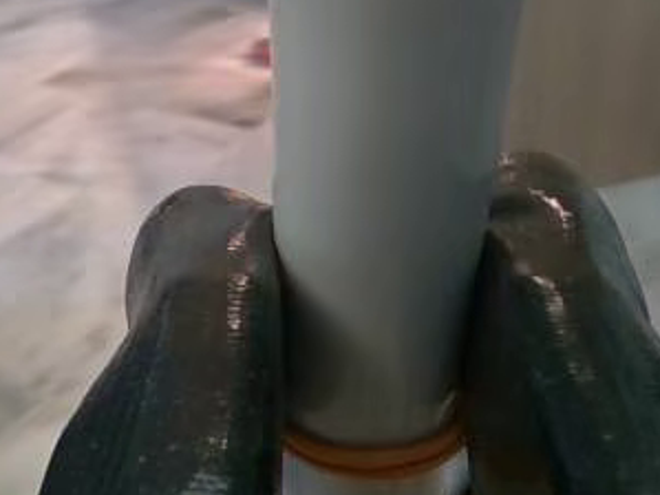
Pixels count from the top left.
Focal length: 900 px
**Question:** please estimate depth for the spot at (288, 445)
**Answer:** The depth is 9.0 cm.

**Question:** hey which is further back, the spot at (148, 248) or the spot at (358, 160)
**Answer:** I'd go with the spot at (148, 248).

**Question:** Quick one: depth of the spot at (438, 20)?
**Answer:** 6.7 cm, roughly.

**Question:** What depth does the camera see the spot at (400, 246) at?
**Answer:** Maybe 7.8 cm.

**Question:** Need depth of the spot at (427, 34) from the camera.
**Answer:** 6.8 cm.

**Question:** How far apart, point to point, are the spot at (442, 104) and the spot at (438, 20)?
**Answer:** Close to 0.7 cm.

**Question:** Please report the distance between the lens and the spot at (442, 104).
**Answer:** That's 7.2 cm.

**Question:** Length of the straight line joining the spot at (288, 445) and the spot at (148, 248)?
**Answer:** About 3.3 cm, straight-line.

